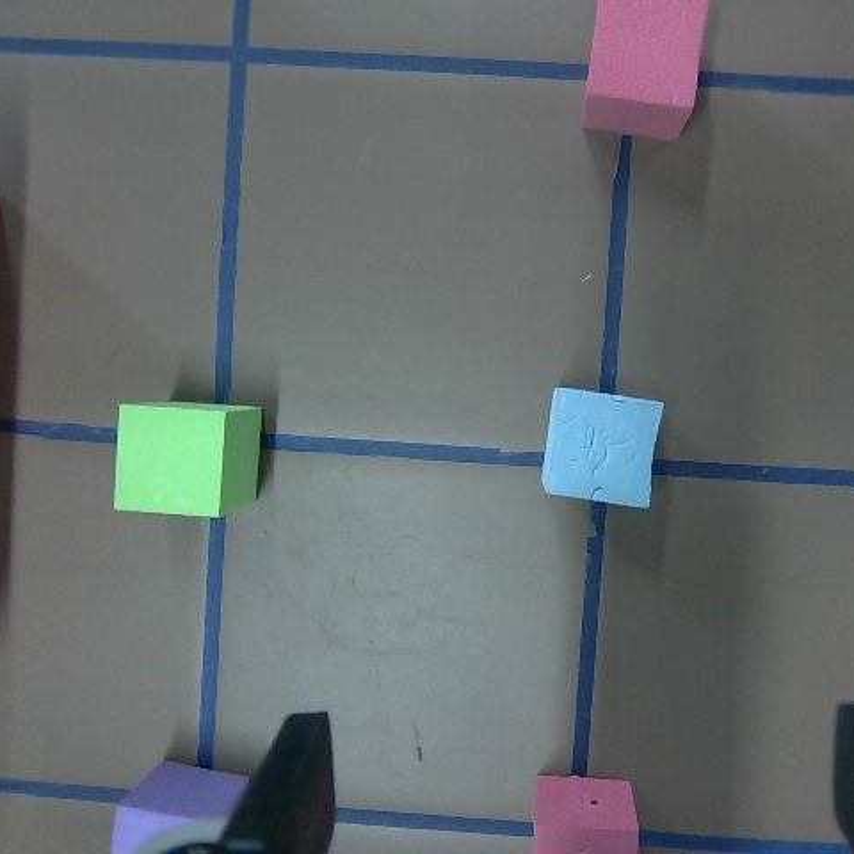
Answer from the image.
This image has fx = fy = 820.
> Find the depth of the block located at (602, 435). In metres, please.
0.454 m
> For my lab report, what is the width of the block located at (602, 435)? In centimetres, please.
5.8 cm
